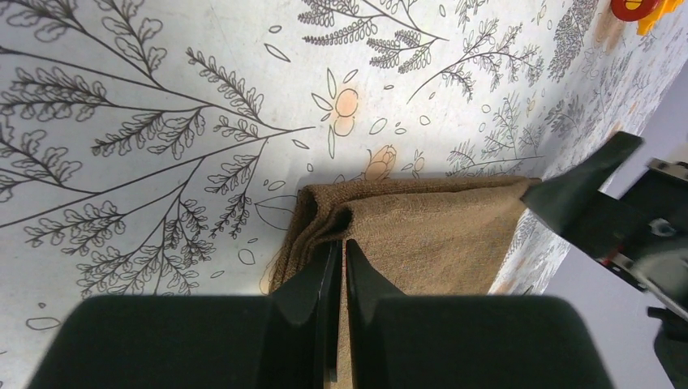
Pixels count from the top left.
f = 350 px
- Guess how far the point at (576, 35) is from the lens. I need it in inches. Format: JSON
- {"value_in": 9.1}
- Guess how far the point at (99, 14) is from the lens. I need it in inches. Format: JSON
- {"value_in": 2.7}
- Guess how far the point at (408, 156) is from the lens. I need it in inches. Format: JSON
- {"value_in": 6.4}
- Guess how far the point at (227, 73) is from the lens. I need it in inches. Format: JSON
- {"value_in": 3.6}
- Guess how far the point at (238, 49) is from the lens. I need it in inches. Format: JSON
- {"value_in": 3.5}
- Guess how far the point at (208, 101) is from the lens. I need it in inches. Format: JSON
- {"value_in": 3.6}
